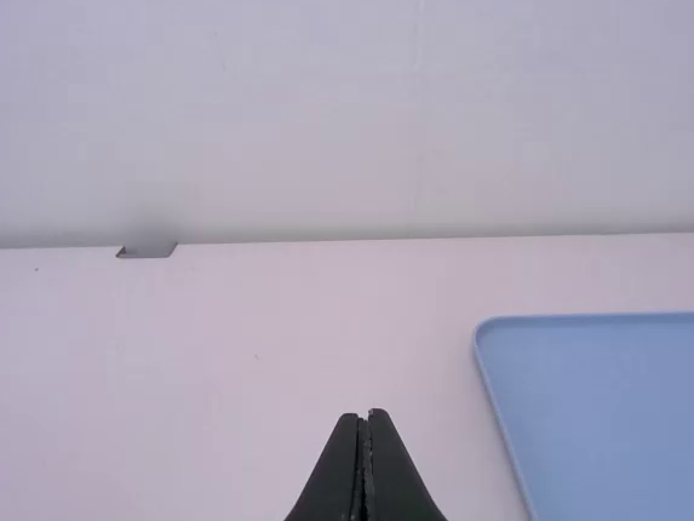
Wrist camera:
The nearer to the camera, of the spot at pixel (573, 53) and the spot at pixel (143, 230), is the spot at pixel (573, 53).
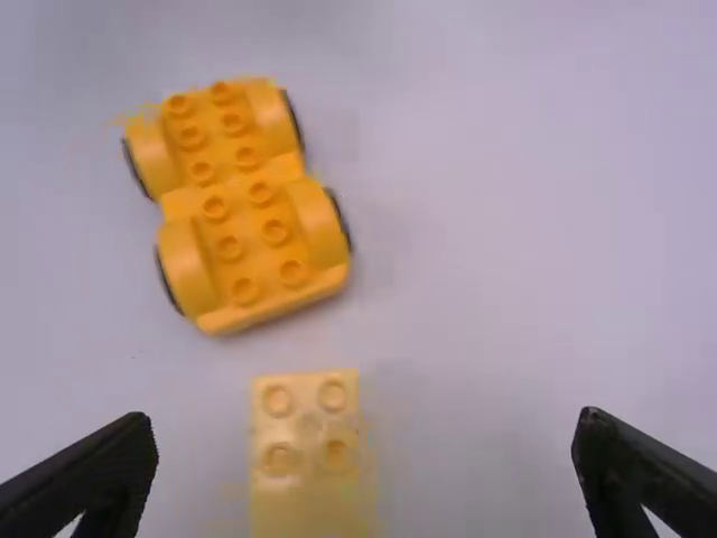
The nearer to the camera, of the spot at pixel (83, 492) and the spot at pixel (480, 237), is the spot at pixel (83, 492).
